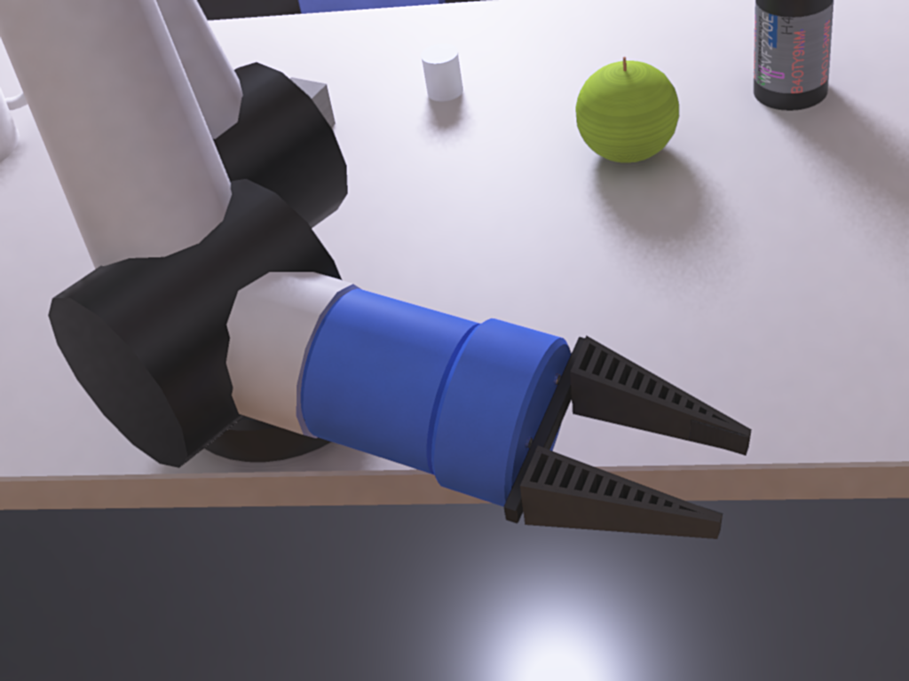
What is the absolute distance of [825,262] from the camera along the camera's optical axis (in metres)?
0.862

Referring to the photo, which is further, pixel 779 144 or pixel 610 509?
pixel 779 144

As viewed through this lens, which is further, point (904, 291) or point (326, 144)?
point (904, 291)

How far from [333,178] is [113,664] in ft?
3.269

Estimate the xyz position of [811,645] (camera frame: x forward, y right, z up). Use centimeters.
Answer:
(145.1, 38.3, -32.7)

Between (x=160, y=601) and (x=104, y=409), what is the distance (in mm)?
1016

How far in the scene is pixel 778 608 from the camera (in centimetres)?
149.1

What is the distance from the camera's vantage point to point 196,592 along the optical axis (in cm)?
161.4

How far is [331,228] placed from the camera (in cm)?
95.8

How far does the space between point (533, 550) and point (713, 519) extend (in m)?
1.062

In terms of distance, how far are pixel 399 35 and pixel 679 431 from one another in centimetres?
65.1

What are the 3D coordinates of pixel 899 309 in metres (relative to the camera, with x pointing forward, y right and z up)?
(0.822, 0.270, 0.019)

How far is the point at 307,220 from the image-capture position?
0.733 m

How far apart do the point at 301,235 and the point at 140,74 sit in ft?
0.333

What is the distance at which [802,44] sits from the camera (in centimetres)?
95.4

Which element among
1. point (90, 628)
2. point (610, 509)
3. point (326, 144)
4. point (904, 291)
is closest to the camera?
point (610, 509)

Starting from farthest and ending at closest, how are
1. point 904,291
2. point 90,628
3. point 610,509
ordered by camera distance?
point 90,628 → point 904,291 → point 610,509

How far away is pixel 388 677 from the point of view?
4.889 feet

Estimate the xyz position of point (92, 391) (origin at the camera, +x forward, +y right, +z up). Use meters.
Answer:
(0.647, -0.173, -0.024)

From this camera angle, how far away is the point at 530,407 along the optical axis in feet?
1.836

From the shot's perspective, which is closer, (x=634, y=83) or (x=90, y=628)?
(x=634, y=83)

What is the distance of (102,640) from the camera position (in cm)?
157.9

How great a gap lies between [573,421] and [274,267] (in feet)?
0.804
